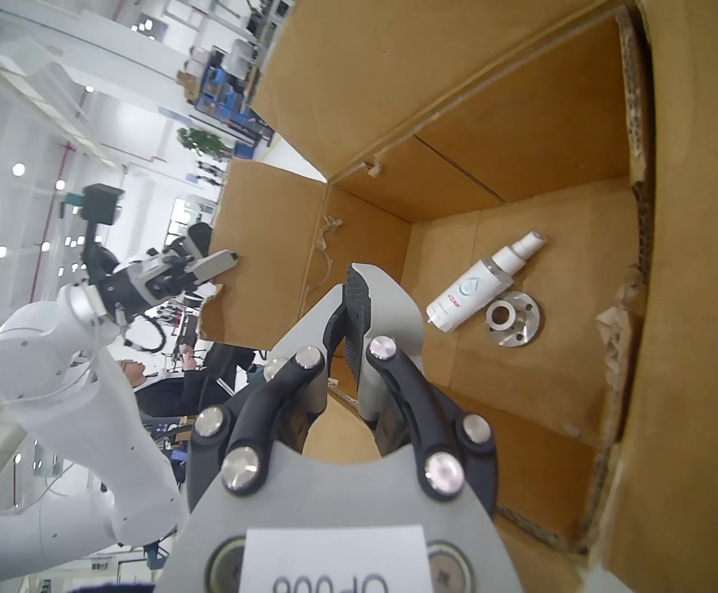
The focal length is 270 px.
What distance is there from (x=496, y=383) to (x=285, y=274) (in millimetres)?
267

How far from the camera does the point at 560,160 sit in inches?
8.22

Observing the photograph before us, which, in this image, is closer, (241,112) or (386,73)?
(386,73)

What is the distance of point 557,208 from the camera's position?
0.811 ft

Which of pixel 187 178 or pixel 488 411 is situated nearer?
pixel 488 411

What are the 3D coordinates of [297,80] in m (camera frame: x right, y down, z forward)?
(-0.043, -0.186, 0.234)

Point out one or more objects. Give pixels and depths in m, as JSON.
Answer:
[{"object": "white spray bottle", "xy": [482, 277], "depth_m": 0.265}, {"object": "round metal flange", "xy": [514, 318], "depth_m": 0.242}, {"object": "box", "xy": [505, 111], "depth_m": 0.179}]

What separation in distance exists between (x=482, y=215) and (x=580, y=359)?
0.613 ft

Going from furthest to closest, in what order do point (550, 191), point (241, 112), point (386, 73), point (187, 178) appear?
point (187, 178) → point (241, 112) → point (550, 191) → point (386, 73)

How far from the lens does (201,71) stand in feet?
14.218

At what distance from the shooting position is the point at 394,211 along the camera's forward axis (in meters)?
0.386

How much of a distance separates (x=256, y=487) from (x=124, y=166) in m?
8.486

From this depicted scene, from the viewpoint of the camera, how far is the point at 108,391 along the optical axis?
0.315 meters

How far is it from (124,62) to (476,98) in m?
6.455

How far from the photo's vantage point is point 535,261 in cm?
25.5

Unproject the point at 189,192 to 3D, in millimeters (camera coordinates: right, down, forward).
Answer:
(-3573, -2161, 6074)

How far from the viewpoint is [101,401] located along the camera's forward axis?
1.006 ft

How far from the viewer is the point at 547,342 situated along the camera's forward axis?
0.231m
